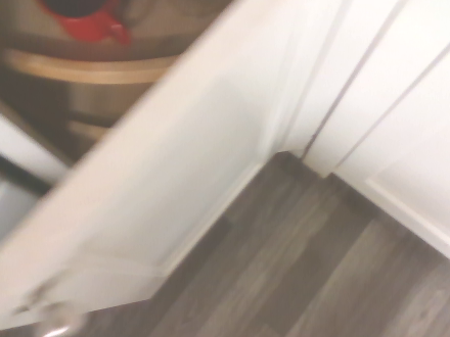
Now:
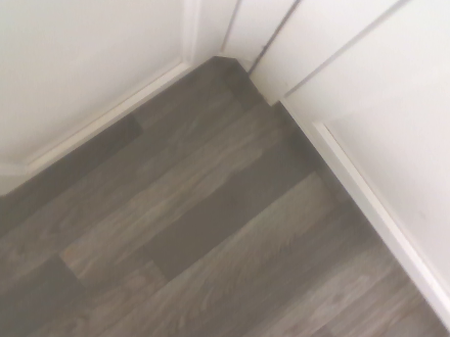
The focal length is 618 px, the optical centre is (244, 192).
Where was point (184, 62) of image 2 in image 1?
[256, 163]
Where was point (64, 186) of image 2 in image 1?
[184, 283]
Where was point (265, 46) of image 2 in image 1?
[314, 135]
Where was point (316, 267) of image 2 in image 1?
[398, 293]
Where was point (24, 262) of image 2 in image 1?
out of view
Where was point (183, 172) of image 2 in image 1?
[271, 247]
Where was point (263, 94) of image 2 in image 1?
[316, 171]
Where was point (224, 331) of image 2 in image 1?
out of view
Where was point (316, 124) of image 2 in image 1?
[366, 179]
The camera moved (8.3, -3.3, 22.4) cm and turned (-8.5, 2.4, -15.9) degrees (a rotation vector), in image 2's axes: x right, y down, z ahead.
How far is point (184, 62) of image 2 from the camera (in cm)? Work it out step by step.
In image 1: (256, 163)
Lens distortion: small
Corrected for the turn = (256, 163) rotated by (8.5, -2.4, 15.9) degrees = (251, 72)
Disparity in x = 251 - 184 = 67 px
Pixels from centre = 251 - 244 = 7 px
Depth = (focal length × move right - pixels from centre × move ahead) / disparity = (618 × 8.3 - 7 × 22.4) / 67 = (5129.4 - 156.8) / 67 = 4972.6 / 67 = 74.2 cm
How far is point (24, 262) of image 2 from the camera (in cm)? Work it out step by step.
In image 1: out of view, so can't triangulate
Estimated depth ≈ 87.7 cm
